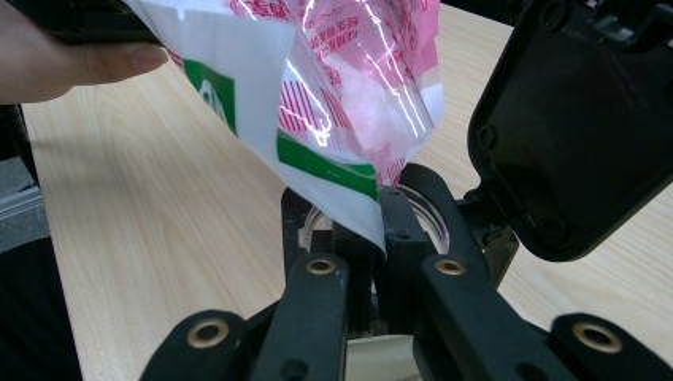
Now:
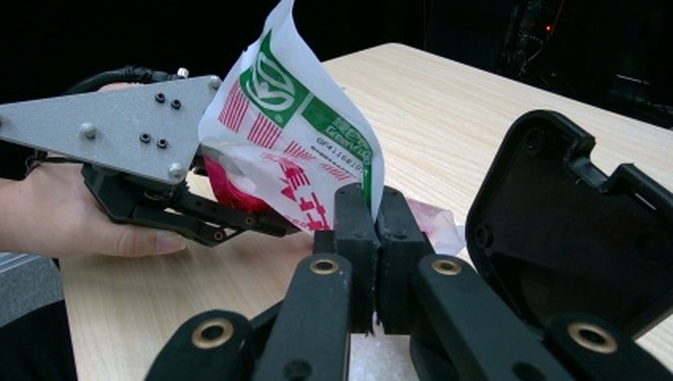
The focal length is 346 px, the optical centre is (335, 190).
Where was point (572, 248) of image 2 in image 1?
[587, 121]
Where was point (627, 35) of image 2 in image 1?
out of view
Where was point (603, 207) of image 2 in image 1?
[629, 63]
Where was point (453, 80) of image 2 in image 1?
[454, 25]
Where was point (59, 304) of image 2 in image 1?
[45, 239]
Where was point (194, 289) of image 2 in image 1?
[183, 215]
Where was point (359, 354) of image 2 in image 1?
hidden
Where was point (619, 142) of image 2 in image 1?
hidden
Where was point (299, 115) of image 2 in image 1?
out of view
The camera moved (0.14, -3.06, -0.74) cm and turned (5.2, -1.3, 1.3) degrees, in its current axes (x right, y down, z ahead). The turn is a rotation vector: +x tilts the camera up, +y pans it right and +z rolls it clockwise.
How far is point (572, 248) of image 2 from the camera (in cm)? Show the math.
In image 1: (587, 121)
Lens distortion: small
With the camera's turn undone = (587, 121) rotated by (-5.2, 1.3, -1.3) degrees = (594, 147)
Disparity in y = 147 − 248 = -101 px
Pixels from centre = 147 − 190 = -43 px
Depth = (focal length × move down − pixels from centre × move ahead) ÷ disparity = (346 × (-3.06) − (-43) × (-0.74)) ÷ (-101) = (-1058.76 − 31.82) ÷ (-101) = -1090.58 ÷ (-101) = 10.8 cm
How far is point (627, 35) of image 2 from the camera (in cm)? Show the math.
In image 1: out of view, so can't triangulate
Depth ≈ 137.3 cm
